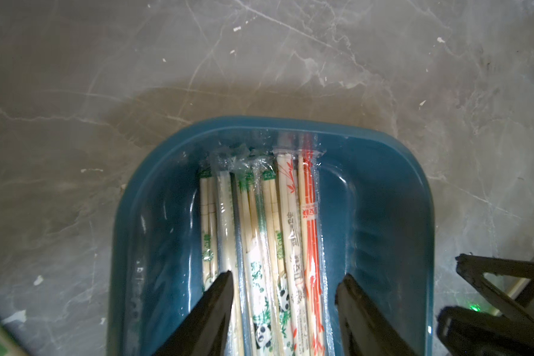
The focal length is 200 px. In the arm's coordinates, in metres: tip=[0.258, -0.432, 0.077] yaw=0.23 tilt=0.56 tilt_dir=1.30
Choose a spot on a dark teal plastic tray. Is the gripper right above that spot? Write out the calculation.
Dark teal plastic tray: pixel (377, 208)
Spot straight below the gripper: (262, 249)
Gap right in the image ≈ 0.086 m
Gap up in the image ≈ 0.025 m
Image right, in the arm's axes = (cos(yaw), sin(yaw)) = (cos(0.23), sin(0.23)) = (0.974, 0.228)
Image up, in the arm's axes = (-sin(yaw), cos(yaw)) = (-0.228, 0.974)
Move = gap right × image right + gap up × image up = 0.086 × (0.974, 0.228) + 0.025 × (-0.228, 0.974) = (0.078, 0.044) m
Goal = tip + move = (0.258, -0.432) + (0.078, 0.044) = (0.336, -0.388) m
Length of the move = √(0.078² + 0.044²) = 0.090 m
Lined up (within 0.02 m)? 0.090 ≥ 0.02, so no
